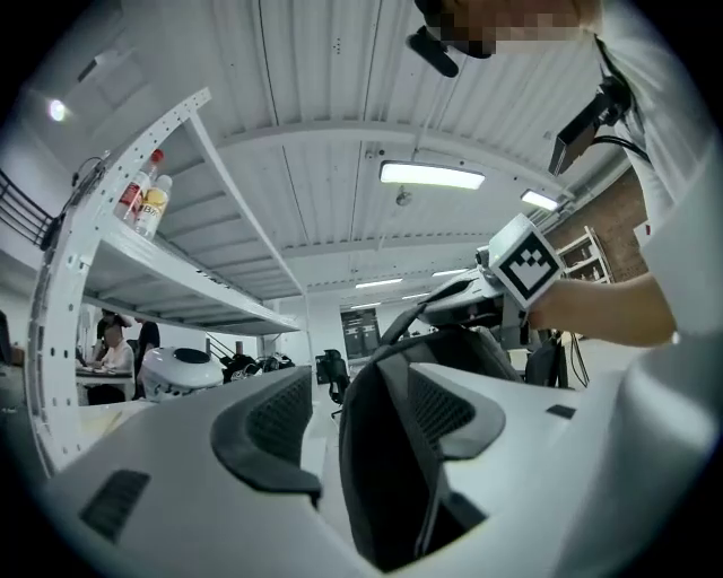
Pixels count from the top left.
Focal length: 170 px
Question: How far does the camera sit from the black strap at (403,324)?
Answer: 0.22 m.

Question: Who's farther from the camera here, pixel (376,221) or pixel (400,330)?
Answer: Pixel (376,221).

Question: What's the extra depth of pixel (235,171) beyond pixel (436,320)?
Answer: 1.06 m.

